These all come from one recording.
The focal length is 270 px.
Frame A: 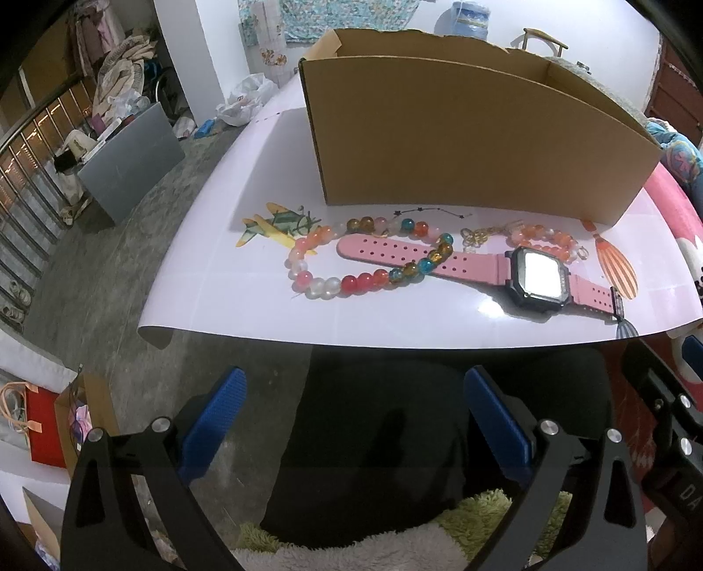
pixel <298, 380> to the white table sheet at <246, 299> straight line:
52 cm.
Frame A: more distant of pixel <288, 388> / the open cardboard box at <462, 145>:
Pixel <288, 388>.
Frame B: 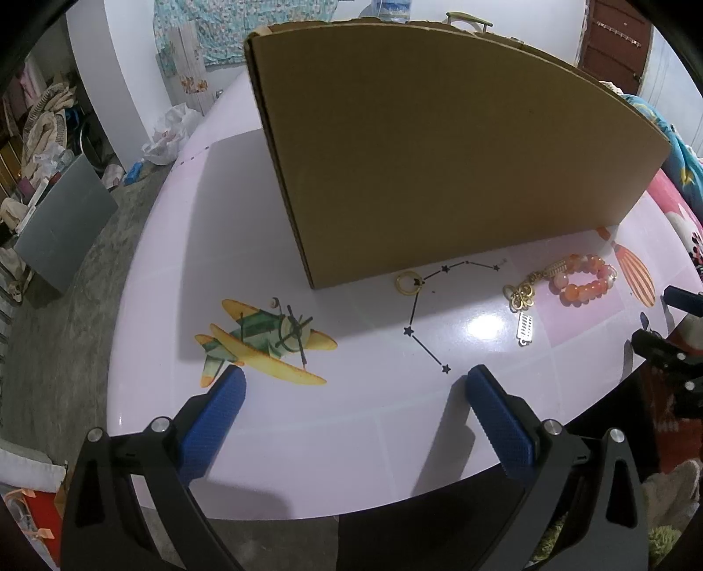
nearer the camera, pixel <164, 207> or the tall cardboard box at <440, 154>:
The tall cardboard box at <440, 154>.
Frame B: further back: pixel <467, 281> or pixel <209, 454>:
Pixel <467, 281>.
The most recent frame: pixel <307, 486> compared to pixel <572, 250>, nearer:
Pixel <307, 486>.
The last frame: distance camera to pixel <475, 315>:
13 cm.
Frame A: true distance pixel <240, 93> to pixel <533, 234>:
182 cm.
